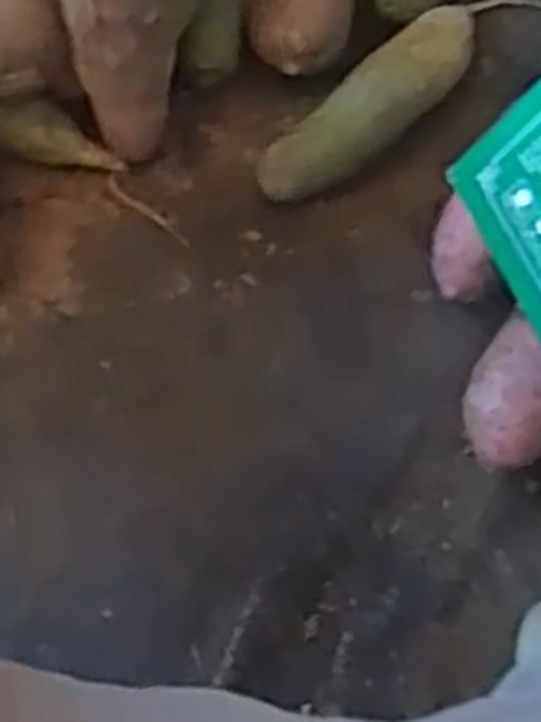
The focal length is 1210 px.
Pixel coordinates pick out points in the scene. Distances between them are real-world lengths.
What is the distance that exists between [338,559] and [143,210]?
25.4 centimetres

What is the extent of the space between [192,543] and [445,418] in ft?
0.563

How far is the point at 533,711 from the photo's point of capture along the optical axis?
13.49 inches

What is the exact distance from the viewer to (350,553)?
2.445 ft

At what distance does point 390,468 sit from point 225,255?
0.562ft

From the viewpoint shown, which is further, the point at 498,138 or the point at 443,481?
the point at 443,481

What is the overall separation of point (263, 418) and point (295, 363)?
1.59 inches

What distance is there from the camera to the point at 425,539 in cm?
74.7

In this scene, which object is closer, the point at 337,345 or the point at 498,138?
the point at 498,138

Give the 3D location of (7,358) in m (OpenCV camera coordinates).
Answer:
(-0.165, -0.002, 0.766)

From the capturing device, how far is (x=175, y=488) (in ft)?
2.467

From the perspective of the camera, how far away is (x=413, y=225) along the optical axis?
31.99 inches

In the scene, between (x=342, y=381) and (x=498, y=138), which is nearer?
(x=498, y=138)

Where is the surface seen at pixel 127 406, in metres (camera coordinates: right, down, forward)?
(-0.089, 0.027, 0.765)

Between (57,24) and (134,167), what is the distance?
0.121 metres

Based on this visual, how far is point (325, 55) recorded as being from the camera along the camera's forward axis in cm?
80.7

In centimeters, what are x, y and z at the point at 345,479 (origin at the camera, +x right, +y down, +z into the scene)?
(4.5, 7.0, 75.4)

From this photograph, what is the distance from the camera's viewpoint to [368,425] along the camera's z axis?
76.1 cm

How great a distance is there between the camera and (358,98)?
30.79 inches

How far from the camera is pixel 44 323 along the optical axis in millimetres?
771

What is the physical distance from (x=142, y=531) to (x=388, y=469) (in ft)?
0.501
